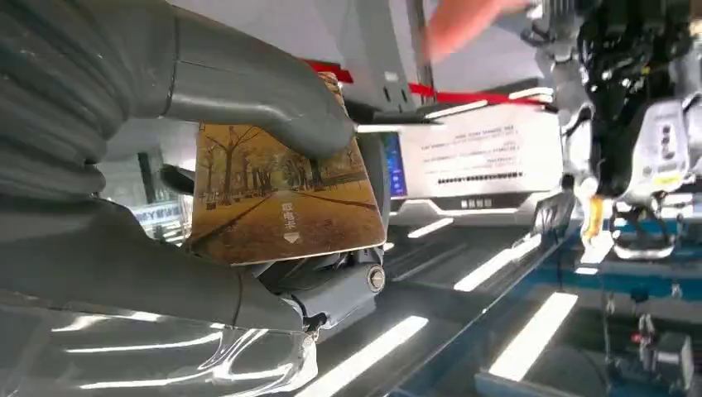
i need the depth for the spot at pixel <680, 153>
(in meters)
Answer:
Approximately 1.410 m.
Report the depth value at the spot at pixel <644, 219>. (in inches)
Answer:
Approximately 61.8 in.
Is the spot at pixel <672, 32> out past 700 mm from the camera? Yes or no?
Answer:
Yes.
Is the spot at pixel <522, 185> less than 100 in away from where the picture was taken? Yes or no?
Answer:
No.
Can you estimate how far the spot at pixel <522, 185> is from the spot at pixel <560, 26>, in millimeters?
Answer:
Approximately 6004 mm.
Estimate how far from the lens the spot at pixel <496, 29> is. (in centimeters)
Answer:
Approximately 350.6 cm.
